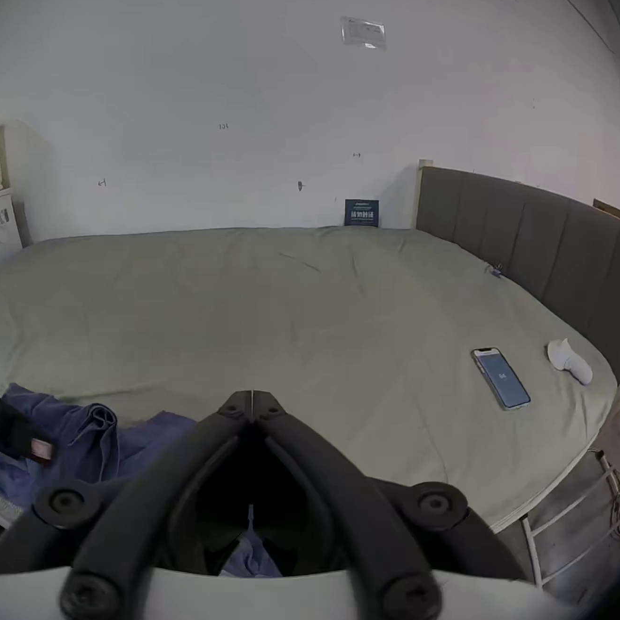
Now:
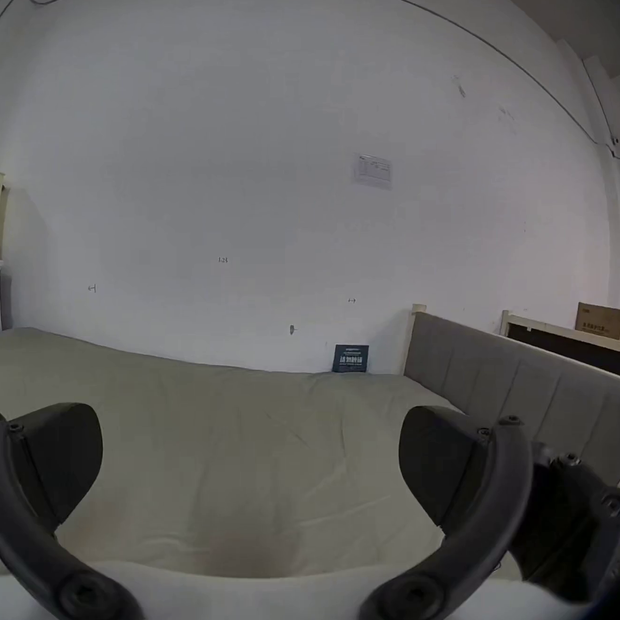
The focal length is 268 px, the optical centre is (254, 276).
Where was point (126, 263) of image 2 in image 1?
[130, 150]
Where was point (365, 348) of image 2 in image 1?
[375, 203]
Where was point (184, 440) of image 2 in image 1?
[201, 277]
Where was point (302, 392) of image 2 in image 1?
[314, 238]
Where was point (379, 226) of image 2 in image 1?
[377, 83]
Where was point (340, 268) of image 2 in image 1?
[341, 123]
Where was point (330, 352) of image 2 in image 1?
[340, 207]
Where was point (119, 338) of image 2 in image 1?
[135, 223]
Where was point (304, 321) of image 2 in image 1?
[310, 176]
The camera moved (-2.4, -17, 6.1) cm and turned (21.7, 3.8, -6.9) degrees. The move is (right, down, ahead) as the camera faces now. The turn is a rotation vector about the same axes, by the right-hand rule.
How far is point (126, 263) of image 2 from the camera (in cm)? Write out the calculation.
Match in image 1: (130, 150)
Lens distortion: too large to triangulate
Estimated depth ~ 115.2 cm
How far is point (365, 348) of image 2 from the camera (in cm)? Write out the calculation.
Match in image 1: (375, 203)
Lens distortion: too large to triangulate
Estimated depth ~ 120.8 cm
